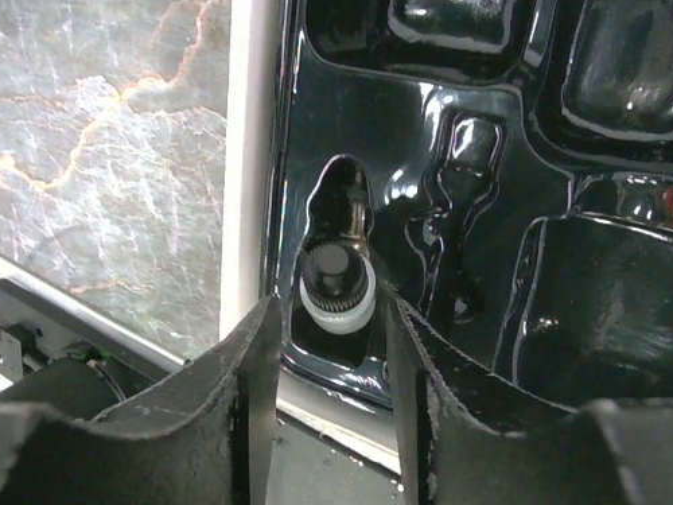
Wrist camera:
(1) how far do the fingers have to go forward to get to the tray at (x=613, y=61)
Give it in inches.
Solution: 1.6
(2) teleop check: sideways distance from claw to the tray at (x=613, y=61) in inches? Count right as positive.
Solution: 2.8
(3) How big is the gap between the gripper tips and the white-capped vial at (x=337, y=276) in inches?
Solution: 0.5
